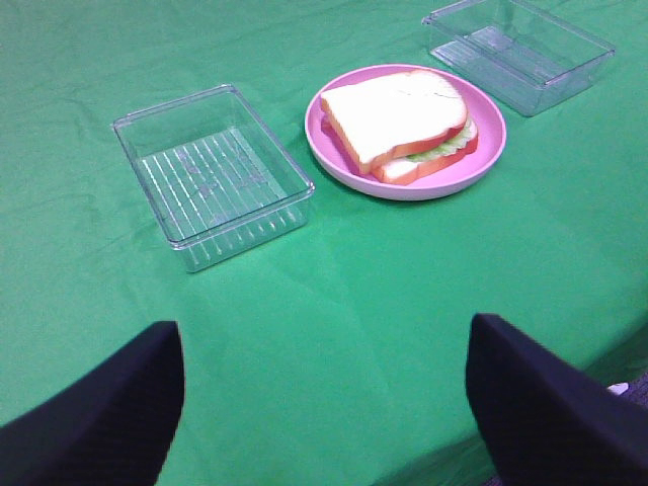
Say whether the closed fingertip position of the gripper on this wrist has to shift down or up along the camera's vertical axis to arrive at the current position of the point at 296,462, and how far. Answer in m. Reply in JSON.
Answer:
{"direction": "down", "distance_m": 0.130}

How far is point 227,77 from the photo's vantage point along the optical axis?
0.645 meters

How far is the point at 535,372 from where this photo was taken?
9.0 centimetres

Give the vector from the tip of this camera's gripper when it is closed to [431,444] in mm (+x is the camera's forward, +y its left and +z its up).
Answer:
(224, -75, -122)

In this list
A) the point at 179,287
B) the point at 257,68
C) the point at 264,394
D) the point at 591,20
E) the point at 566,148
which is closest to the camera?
the point at 264,394

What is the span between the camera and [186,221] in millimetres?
480

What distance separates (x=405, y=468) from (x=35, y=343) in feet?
0.972

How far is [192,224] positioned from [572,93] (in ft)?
1.524

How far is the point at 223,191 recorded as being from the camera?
507mm

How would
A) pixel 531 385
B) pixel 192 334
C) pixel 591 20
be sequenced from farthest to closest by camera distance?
pixel 591 20
pixel 192 334
pixel 531 385

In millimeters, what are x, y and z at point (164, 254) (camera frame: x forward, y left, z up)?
(454, 143, -31)

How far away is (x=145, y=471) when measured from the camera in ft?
0.321

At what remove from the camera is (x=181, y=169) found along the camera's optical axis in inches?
20.86

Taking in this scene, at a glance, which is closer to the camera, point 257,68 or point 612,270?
point 612,270

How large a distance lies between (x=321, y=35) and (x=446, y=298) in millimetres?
450

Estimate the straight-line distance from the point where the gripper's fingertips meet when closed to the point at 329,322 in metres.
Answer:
0.290

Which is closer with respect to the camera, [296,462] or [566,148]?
[296,462]

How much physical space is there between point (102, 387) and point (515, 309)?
38.5cm

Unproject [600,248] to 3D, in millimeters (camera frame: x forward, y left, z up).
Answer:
(456, -252, -25)

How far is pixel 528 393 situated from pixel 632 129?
1.912 feet

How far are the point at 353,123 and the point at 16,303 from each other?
1.136ft

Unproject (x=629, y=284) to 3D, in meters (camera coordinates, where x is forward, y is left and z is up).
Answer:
(0.430, -0.262, -0.054)

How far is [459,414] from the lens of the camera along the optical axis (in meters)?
0.358

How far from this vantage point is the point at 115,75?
2.134 ft

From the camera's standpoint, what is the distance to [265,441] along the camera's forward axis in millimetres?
345

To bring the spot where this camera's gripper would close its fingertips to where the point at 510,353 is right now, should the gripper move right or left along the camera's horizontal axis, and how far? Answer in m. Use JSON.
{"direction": "right", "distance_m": 0.037}
